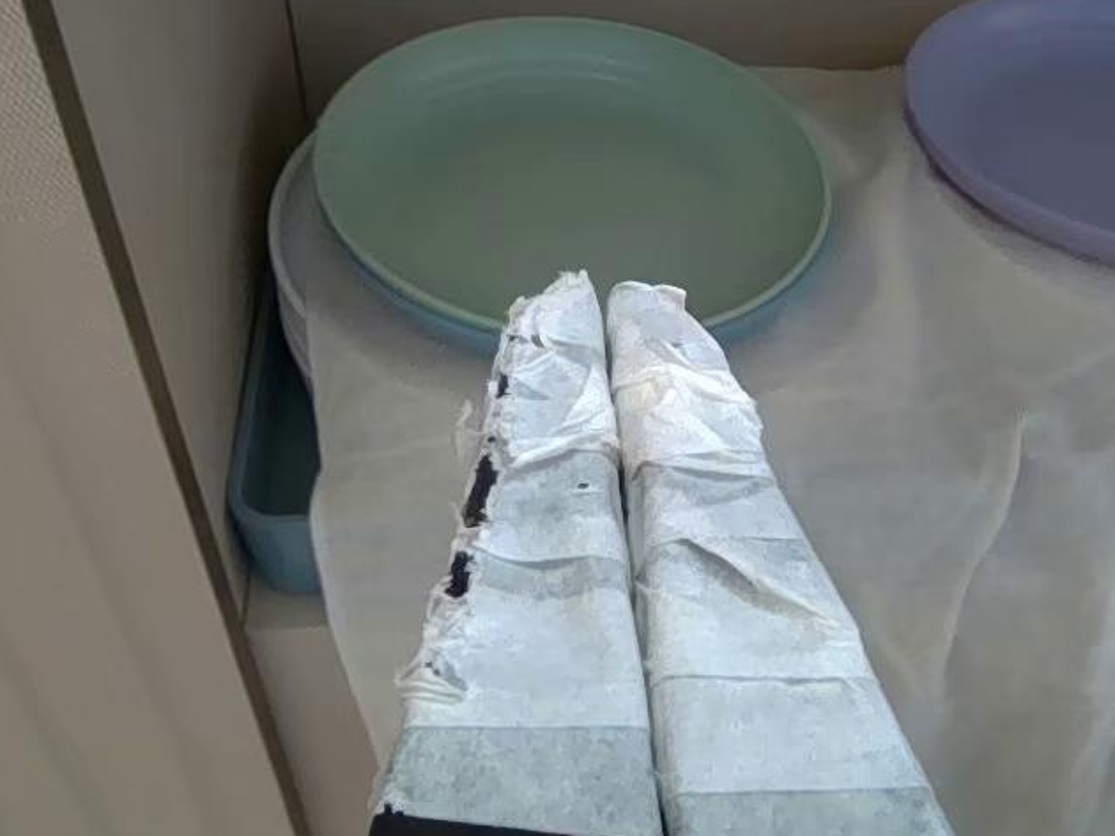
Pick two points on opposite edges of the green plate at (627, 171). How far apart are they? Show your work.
Actual size ~ 18.9 cm
Edges: (316, 179), (823, 167)
Size in pixels = sqrt((823 - 316)**2 + (179 - 167)**2) = 507 px
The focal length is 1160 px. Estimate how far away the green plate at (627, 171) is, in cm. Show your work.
Depth = focal length * actual size / size in pixels = 1160 * 18.9 / 507 = 43.2 cm
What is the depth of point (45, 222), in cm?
25.1
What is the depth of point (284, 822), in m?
0.444
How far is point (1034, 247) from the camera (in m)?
0.423
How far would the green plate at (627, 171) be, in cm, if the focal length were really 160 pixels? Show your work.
Depth = focal length * actual size / size in pixels = 160 * 18.9 / 507 = 6.0 cm
